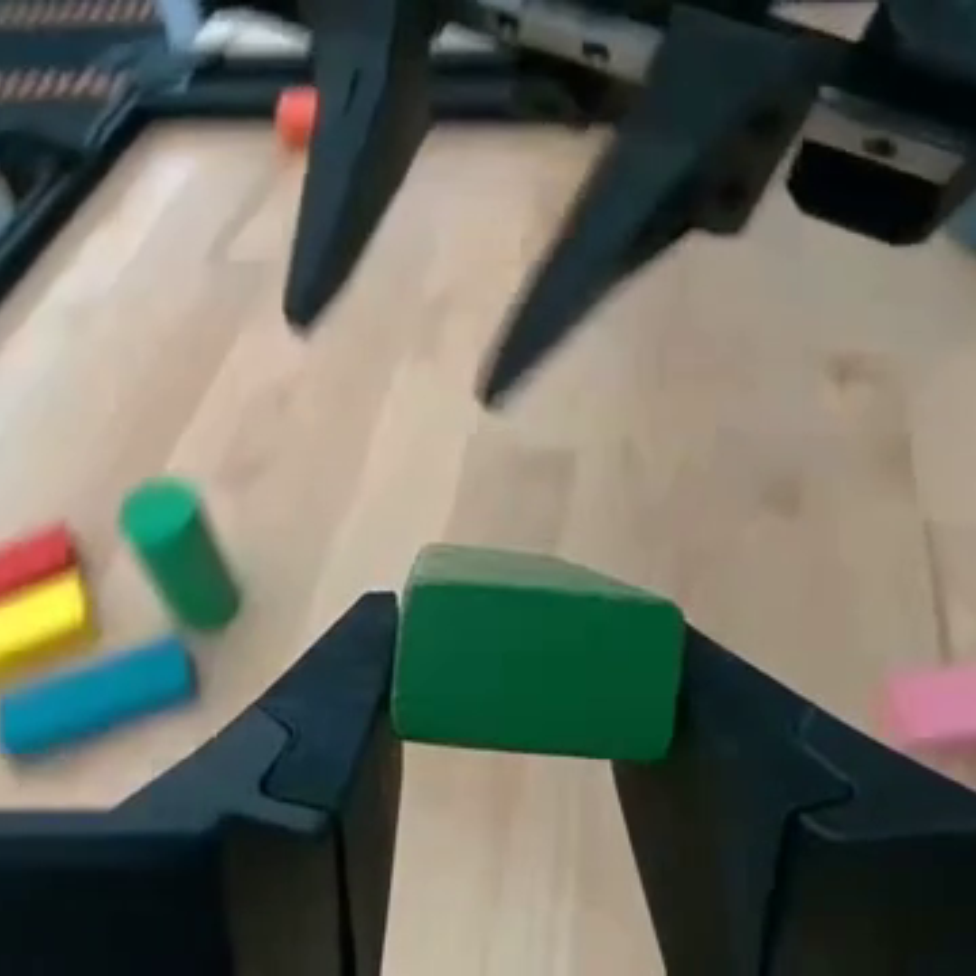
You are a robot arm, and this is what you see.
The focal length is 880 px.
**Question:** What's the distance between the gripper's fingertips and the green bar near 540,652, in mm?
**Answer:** 36 mm.

